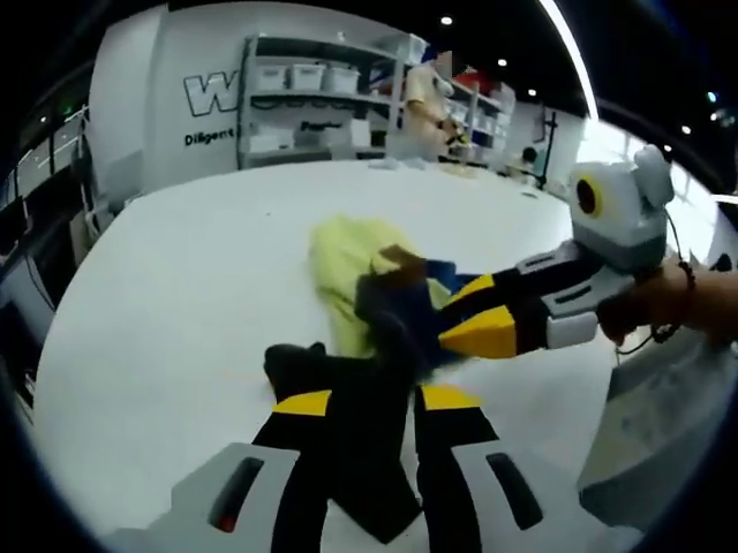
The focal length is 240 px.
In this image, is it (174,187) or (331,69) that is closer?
(174,187)

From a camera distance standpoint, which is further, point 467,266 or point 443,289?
point 467,266

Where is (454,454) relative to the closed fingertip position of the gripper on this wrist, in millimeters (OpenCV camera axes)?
(27, 3, -68)

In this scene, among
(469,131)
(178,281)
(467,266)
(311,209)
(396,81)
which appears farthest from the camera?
(469,131)

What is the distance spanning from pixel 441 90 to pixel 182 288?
179.2 cm

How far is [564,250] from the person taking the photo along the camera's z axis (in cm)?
14.2

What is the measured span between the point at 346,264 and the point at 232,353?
5.82 inches

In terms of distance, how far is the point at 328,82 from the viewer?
1679 mm

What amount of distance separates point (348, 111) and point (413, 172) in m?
2.226

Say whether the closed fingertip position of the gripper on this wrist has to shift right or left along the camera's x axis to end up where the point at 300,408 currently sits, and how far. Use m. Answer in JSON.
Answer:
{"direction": "left", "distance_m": 0.027}

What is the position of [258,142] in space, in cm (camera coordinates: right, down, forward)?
(-95.1, -109.8, 163.9)

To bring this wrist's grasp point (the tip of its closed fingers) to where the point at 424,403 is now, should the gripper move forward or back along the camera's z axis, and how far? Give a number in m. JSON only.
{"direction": "back", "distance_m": 0.034}

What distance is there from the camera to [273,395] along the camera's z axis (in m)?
0.155

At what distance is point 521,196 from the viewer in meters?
1.009

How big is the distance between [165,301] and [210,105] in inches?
99.60

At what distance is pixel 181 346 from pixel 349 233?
23.2cm

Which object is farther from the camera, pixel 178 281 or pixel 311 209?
pixel 311 209

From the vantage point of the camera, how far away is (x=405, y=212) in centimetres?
51.3

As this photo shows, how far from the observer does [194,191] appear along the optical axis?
0.585 m

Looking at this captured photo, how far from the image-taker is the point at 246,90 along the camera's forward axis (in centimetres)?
128.0

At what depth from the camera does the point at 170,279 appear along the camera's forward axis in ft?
0.796

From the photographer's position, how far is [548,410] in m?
0.152

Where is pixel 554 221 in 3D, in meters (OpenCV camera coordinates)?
(0.666, -0.200, 0.715)

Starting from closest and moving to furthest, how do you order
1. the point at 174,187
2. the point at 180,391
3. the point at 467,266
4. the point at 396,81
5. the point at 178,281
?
the point at 180,391, the point at 178,281, the point at 467,266, the point at 174,187, the point at 396,81

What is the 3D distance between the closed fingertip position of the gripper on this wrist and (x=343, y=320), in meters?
0.102

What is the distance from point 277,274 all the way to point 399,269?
0.539 feet

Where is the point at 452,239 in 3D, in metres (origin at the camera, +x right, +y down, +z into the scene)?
(0.141, -0.066, 0.423)
